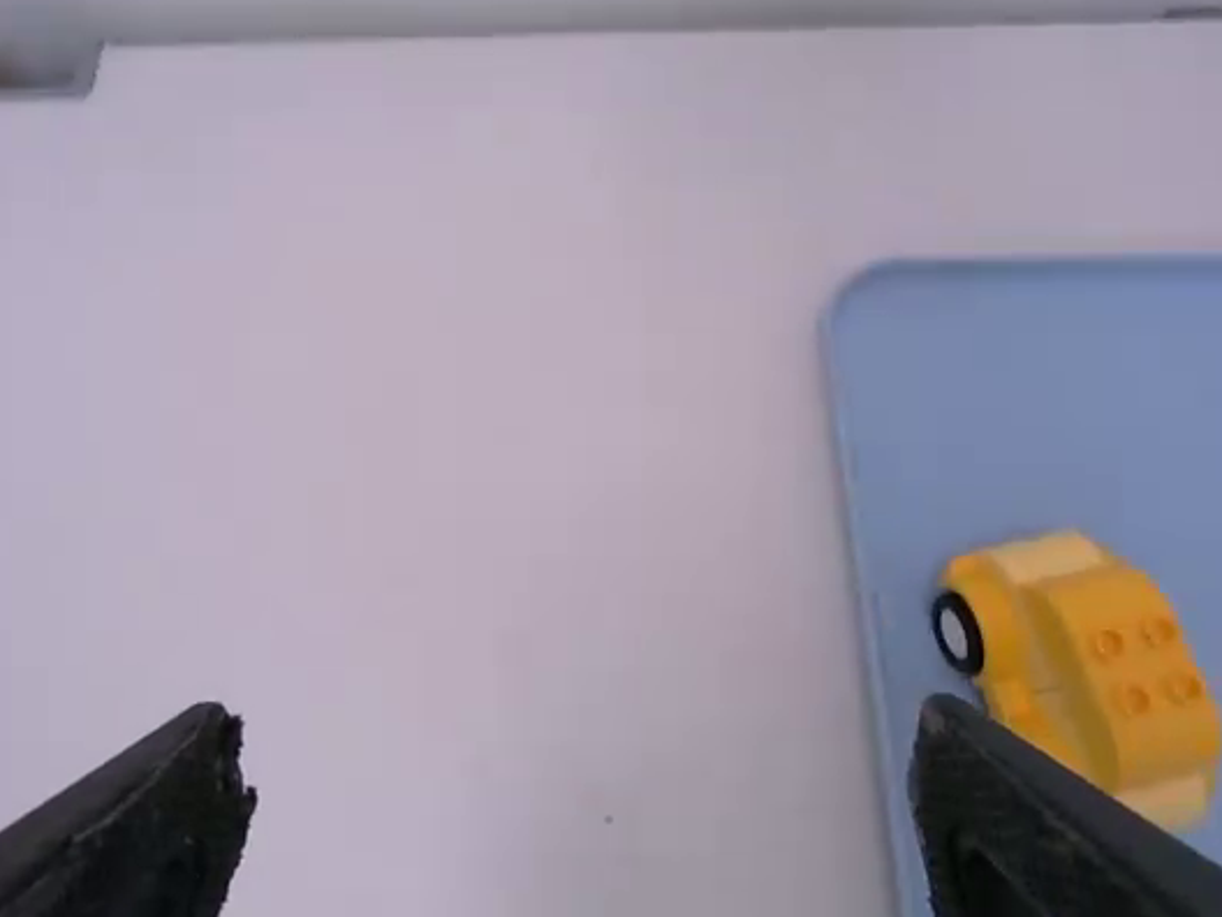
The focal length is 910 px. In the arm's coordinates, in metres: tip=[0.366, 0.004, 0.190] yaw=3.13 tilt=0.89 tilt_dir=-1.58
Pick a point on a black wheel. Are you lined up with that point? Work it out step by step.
Black wheel: pixel (959, 633)
Spot straight below the gripper: (585, 814)
Offset right in the picture: about 0.127 m
Offset up in the picture: about 0.055 m
Picture right, in the arm's axes = (cos(yaw), sin(yaw)) = (cos(3.13), sin(3.13)) = (-1.000, 0.012)
Picture up, in the arm's axes = (-sin(yaw), cos(yaw)) = (-0.012, -1.000)
Move = offset right * picture right + offset up * picture up = 0.127 * (-1.000, 0.012) + 0.055 * (-0.012, -1.000) = (-0.128, -0.053) m
New position = tip + move = (0.366, 0.004) + (-0.128, -0.053) = (0.238, -0.049) m
Length of the move = sqrt((-0.128)^2 + (-0.053)^2) = 0.139 m
Lined up (within 0.02 m)? 0.139 >= 0.02, so no
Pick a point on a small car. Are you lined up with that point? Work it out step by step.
Small car: pixel (1054, 642)
Spot straight below the gripper: (585, 814)
Offset right in the picture: about 0.143 m
Offset up in the picture: about 0.046 m
Picture right, in the arm's axes = (cos(yaw), sin(yaw)) = (cos(3.13), sin(3.13)) = (-1.000, 0.012)
Picture up, in the arm's axes = (-sin(yaw), cos(yaw)) = (-0.012, -1.000)
Move = offset right * picture right + offset up * picture up = 0.143 * (-1.000, 0.012) + 0.046 * (-0.012, -1.000) = (-0.144, -0.044) m
New position = tip + move = (0.366, 0.004) + (-0.144, -0.044) = (0.222, -0.040) m
Length of the move = sqrt((-0.144)^2 + (-0.044)^2) = 0.151 m
Lined up (within 0.02 m)? 0.151 >= 0.02, so no
